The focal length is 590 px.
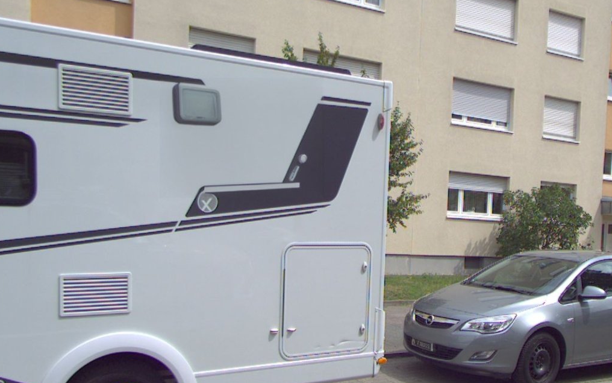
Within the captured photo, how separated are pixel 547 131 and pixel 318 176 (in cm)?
1768

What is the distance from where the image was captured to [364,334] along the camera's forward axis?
480 centimetres

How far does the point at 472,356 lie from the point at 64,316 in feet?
13.7

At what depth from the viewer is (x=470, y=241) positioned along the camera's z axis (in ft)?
60.9

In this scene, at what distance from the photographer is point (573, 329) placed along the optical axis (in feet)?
21.3

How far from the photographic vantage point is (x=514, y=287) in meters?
6.75

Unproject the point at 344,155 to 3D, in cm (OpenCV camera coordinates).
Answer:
(31, -26, 472)

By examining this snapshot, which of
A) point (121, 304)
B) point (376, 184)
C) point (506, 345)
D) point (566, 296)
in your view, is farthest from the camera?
point (566, 296)

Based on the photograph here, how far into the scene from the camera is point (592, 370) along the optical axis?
7061 mm

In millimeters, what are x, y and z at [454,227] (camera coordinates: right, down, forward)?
(4658, 1081, 18302)

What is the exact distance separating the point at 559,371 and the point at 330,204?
4.20 m

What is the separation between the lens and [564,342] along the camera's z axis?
21.3 ft

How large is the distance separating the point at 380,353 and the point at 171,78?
8.60 ft

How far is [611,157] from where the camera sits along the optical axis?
23.1 metres

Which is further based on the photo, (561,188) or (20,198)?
(561,188)

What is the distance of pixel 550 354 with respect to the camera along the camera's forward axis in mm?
6414

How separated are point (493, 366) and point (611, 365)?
7.93ft

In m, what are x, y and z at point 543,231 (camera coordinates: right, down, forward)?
(7.28, 1.17, 17.77)

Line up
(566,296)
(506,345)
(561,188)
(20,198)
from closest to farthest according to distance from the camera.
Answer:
(20,198)
(506,345)
(566,296)
(561,188)

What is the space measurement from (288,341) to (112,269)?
1.39 meters

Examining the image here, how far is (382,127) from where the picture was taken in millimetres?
4846

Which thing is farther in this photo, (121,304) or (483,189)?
(483,189)

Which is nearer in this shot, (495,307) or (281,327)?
(281,327)
